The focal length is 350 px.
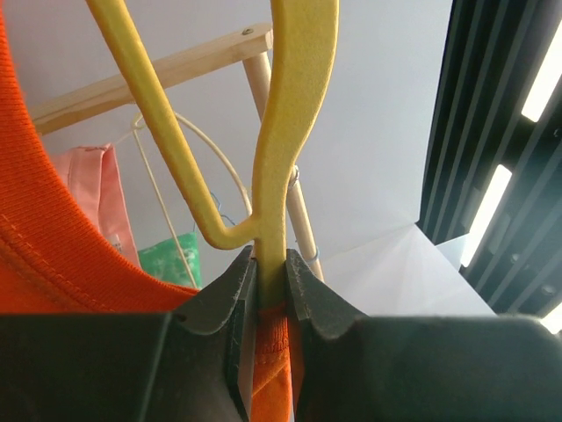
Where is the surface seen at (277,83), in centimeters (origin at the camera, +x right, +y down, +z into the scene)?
(0.1, -3.6, 9.6)

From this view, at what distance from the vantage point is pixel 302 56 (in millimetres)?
92

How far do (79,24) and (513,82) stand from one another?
7.491 feet

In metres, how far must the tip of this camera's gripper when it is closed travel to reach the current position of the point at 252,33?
0.288

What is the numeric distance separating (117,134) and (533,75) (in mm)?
2169

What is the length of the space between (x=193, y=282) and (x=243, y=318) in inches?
21.31

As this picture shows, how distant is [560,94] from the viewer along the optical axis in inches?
68.54

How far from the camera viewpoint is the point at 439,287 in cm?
90.0

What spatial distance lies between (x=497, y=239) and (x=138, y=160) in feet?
9.271

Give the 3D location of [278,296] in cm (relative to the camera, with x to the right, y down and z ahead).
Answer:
(0.2, 3.1, 13.1)

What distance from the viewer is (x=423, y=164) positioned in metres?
0.902

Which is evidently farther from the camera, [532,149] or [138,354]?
[532,149]

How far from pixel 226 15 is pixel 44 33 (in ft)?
0.796

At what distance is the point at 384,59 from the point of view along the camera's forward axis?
646 millimetres

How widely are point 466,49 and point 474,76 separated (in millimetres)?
189

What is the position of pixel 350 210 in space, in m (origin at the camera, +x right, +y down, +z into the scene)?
(0.206, -0.010, 0.927)

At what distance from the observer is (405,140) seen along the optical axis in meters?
0.815

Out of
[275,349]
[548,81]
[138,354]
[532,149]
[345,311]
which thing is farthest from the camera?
[532,149]

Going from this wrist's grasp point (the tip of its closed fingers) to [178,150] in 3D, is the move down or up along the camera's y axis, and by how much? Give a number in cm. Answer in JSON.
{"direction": "up", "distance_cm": 3.7}

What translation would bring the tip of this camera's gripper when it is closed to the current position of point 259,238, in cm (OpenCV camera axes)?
(-0.4, -1.0, -3.2)

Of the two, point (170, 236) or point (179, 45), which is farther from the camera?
point (170, 236)

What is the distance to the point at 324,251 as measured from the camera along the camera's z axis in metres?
1.009

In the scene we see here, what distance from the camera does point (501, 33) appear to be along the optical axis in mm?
1896

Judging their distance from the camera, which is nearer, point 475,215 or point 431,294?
point 431,294

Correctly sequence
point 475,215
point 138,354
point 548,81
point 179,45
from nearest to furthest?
point 138,354 < point 179,45 < point 548,81 < point 475,215

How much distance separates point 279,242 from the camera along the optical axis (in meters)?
0.119

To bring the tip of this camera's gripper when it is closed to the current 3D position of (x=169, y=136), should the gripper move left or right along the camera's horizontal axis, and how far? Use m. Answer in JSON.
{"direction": "left", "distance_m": 0.029}
